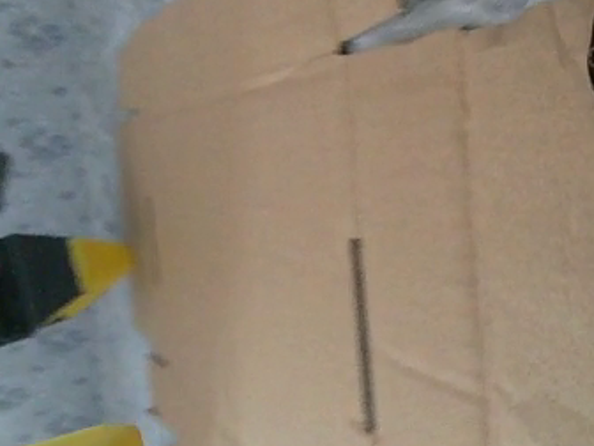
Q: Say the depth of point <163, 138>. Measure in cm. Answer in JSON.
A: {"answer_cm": 38.7}
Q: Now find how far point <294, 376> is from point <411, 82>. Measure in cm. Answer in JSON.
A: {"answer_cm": 13.0}
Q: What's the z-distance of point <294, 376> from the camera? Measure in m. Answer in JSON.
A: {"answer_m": 0.248}
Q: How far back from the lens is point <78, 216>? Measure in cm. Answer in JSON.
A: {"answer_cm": 81.0}
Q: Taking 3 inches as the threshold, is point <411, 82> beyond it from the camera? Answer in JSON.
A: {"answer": true}
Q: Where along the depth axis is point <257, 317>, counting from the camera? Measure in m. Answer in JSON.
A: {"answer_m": 0.278}
